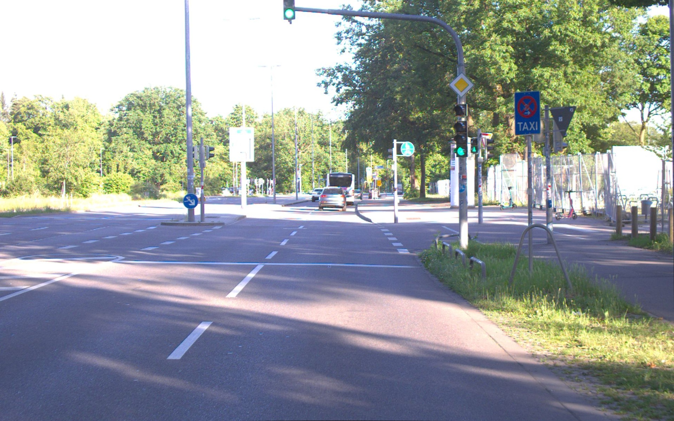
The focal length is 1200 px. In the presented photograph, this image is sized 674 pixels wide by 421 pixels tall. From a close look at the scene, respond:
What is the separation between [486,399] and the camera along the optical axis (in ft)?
28.8

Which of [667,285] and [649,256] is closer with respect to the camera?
[667,285]

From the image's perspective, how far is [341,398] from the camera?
8.80 meters

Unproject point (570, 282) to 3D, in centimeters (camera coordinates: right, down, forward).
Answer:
(302, 97, 1536)

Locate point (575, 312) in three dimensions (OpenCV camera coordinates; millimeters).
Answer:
(2843, 1240, 14201)

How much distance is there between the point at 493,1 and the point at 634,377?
218 ft

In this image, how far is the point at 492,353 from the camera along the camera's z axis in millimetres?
11211

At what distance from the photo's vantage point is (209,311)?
48.4 ft

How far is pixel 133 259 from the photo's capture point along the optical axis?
953 inches

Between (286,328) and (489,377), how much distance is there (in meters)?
3.64

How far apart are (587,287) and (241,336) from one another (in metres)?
6.27

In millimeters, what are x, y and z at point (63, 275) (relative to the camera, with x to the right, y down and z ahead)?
(-4393, 1122, 19487)

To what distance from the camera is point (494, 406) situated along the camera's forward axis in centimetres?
860

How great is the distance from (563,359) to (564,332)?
1.81m

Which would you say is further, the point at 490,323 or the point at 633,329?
the point at 490,323

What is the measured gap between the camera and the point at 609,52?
243 ft

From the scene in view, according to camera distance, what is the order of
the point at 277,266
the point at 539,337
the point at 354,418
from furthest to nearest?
1. the point at 277,266
2. the point at 539,337
3. the point at 354,418

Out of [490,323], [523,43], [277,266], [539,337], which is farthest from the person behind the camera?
[523,43]

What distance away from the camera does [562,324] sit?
43.5ft

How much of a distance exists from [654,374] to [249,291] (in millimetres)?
8518

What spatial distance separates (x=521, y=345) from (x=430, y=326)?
178 centimetres

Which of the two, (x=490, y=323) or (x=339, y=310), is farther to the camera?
(x=339, y=310)

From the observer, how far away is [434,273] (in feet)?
71.4
